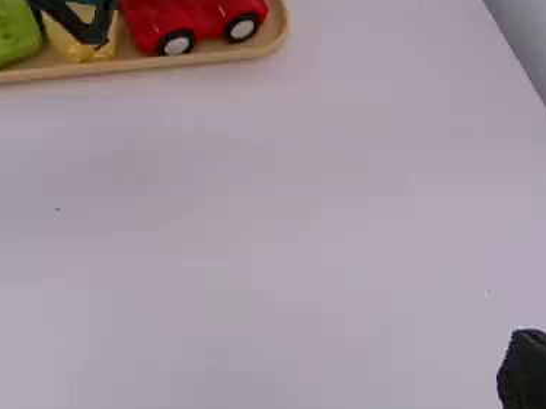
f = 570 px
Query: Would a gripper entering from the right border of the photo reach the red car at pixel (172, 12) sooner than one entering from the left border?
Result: No
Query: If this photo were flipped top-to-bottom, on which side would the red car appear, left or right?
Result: Left
